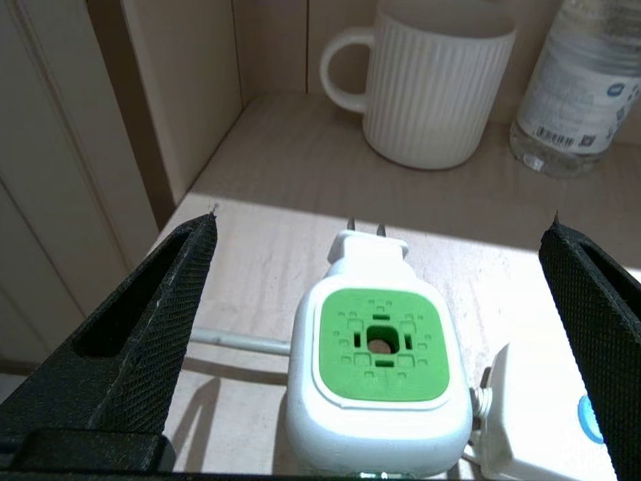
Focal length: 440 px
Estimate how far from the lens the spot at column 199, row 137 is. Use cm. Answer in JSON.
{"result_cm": 28}

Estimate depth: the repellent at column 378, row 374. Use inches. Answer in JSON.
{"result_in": 4}

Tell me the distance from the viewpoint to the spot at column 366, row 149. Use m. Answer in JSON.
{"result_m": 0.32}

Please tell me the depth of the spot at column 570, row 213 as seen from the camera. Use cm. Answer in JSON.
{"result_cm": 28}

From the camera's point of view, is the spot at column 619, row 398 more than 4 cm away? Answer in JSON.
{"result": true}

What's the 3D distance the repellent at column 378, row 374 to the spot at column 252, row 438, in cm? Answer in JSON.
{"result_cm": 10}

